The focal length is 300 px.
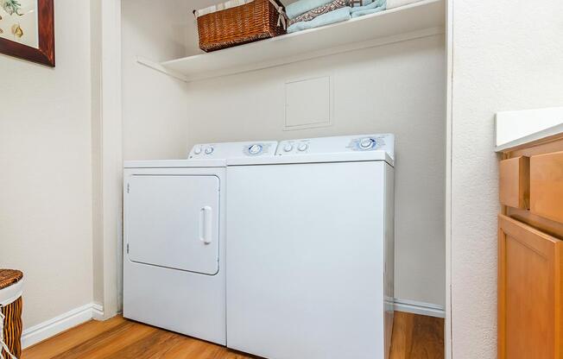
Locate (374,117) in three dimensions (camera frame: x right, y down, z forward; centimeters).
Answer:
(57, -38, 182)

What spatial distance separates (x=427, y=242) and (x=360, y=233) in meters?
0.77

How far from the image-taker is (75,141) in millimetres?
1666

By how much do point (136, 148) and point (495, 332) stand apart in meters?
2.06

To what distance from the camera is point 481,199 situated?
101 cm

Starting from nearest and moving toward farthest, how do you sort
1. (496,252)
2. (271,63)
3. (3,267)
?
(496,252) → (3,267) → (271,63)

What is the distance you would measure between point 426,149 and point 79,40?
207 cm

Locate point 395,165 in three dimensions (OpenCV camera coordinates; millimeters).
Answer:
(677, -85, 1773)

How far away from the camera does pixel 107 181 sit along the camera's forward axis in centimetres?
171

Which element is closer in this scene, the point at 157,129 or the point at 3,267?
the point at 3,267

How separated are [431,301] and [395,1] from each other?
1.65 m

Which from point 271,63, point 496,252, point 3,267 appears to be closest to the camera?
point 496,252

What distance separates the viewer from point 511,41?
0.99 m

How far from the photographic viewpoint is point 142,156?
6.59ft

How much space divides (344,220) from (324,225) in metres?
0.09

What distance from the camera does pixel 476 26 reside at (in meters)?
1.03

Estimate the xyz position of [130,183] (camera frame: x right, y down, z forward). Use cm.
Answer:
(-87, 2, 172)

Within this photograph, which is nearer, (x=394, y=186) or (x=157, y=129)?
(x=394, y=186)

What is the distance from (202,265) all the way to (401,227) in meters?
1.15

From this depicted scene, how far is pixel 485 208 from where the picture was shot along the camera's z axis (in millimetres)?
1010

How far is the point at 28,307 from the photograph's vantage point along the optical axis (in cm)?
146

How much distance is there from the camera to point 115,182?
175 cm
